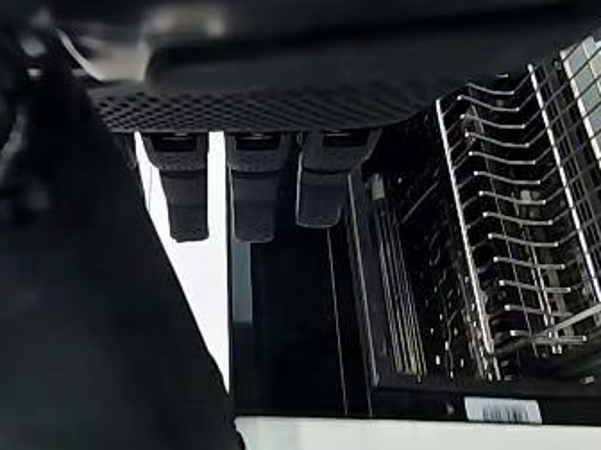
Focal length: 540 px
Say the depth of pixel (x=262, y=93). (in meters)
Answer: 0.09 m
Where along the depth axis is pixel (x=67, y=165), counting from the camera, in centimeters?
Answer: 5 cm
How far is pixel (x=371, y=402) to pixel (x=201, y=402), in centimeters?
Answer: 34 cm
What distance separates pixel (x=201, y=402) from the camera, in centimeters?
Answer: 6 cm
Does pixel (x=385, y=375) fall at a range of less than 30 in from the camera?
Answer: Yes
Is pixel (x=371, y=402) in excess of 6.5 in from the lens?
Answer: Yes
